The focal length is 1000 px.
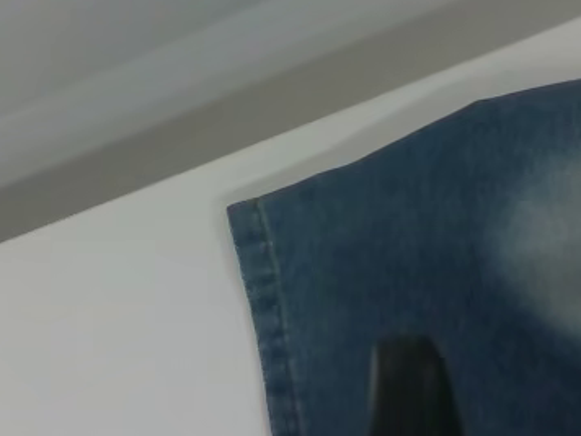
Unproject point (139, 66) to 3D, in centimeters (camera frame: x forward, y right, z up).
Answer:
(47.1, -7.2, 7.2)

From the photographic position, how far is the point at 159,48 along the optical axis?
1.505ft

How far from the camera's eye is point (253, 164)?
1.610 ft

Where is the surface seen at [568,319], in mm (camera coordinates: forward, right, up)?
(446, 122, -45)

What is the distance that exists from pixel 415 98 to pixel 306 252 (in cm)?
9.1

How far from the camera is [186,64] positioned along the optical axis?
485 mm

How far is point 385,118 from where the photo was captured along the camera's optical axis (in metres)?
0.483

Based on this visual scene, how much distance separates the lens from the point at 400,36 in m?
0.502

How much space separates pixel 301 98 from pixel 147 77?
78 millimetres

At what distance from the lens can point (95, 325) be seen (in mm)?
495

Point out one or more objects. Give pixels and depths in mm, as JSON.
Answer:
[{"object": "pants", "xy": [521, 288], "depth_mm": 451}]

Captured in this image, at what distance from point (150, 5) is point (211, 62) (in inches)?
2.94

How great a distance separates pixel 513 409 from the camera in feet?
1.461

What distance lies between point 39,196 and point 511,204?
0.239 metres

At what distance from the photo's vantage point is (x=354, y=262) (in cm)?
47.1
